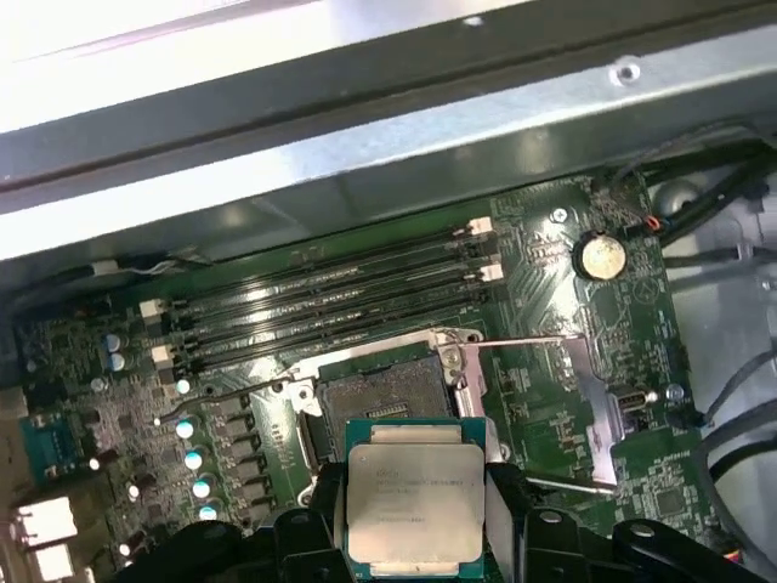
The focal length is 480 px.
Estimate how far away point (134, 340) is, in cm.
22.7
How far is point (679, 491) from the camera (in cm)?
23.1
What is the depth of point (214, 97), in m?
0.073
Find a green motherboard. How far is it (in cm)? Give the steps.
Position in the image: (117, 358)
Edge pixels: (52, 454), (682, 351)
Size in pixels = √((682 − 52)² + (454 − 351)²) = 638 px
True size ≈ 30.0 cm
Depth = focal length × true size ÷ size in pixels = 480 × 30.0 ÷ 638 = 22.6 cm
